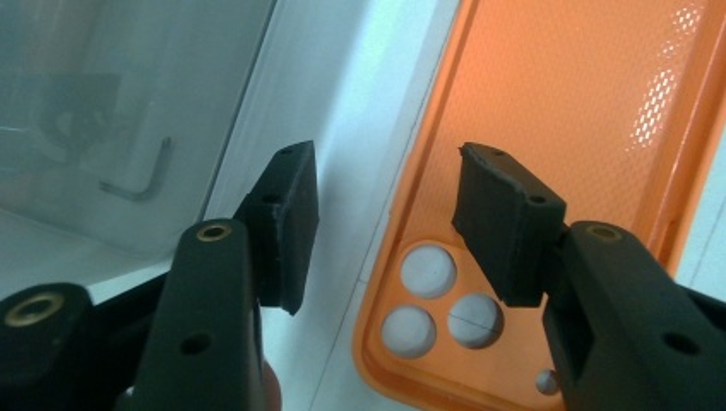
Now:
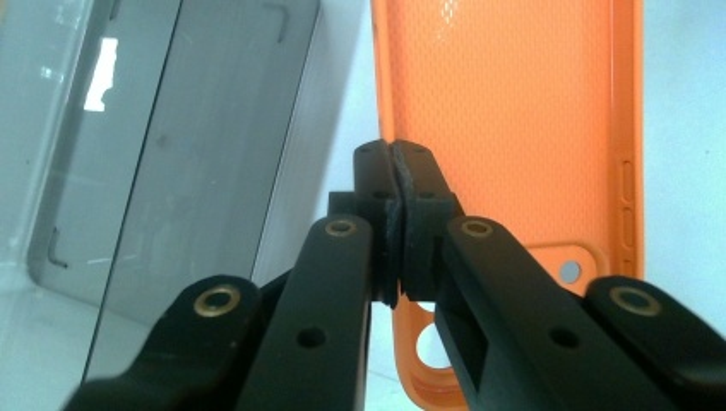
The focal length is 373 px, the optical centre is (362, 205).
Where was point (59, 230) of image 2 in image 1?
out of view
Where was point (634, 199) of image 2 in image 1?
moved
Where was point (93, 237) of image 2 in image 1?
out of view
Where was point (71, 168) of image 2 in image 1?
out of view
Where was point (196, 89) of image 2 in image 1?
out of view
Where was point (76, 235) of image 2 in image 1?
out of view
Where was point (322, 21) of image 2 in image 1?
out of view
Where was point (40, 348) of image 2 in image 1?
out of view
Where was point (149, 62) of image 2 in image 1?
out of view
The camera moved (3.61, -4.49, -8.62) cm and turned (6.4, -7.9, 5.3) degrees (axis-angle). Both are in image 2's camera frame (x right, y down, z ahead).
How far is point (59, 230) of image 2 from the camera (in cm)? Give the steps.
Same point in image 1: out of view, so can't triangulate
Estimated depth ≈ 24.2 cm
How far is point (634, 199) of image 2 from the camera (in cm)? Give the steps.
Same point in image 1: it moved, so can't triangulate
Estimated depth ≈ 10.2 cm
